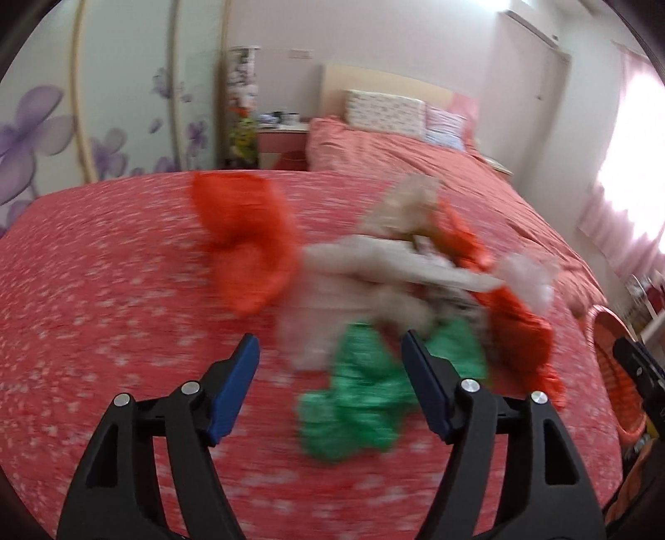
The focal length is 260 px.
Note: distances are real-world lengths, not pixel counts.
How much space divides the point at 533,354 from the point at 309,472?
187mm

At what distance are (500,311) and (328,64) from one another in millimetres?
2252

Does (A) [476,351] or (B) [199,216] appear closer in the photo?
(A) [476,351]

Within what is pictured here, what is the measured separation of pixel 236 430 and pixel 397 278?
152 mm

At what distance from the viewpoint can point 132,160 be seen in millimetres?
874

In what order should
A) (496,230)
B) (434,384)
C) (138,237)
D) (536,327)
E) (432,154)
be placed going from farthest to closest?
(432,154)
(496,230)
(138,237)
(536,327)
(434,384)

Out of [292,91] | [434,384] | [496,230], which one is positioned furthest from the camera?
[292,91]

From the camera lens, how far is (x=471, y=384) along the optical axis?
2.77 inches

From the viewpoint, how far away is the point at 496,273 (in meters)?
0.23

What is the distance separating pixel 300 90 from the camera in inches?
70.74

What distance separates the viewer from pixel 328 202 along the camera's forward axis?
1.121ft

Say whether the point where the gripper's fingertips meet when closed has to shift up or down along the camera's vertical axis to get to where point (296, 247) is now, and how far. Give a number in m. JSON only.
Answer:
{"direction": "up", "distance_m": 0.053}

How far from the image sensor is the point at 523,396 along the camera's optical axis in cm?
15.5

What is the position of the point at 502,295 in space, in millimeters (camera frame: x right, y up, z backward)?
(136, -19, -171)

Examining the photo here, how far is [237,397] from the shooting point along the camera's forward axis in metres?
0.08

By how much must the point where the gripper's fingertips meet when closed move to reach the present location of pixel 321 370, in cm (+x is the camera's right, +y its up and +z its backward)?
(-0.6, -3.4, -3.8)

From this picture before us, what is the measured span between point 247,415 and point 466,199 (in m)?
0.48

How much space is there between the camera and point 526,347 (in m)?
0.15

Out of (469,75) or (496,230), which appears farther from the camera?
(469,75)

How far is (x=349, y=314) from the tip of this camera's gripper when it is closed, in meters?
0.06

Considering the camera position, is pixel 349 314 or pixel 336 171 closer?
pixel 349 314

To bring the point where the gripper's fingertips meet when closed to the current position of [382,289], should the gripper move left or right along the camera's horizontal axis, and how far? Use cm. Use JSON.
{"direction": "right", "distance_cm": 3.9}

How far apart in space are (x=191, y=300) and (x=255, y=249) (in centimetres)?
7.1

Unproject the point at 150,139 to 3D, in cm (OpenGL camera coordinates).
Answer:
(-96.7, 70.5, -98.5)

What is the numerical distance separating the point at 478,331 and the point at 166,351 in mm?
236

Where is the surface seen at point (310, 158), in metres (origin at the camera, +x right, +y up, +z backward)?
(-0.124, 0.665, -1.414)

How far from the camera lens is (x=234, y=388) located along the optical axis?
0.08m
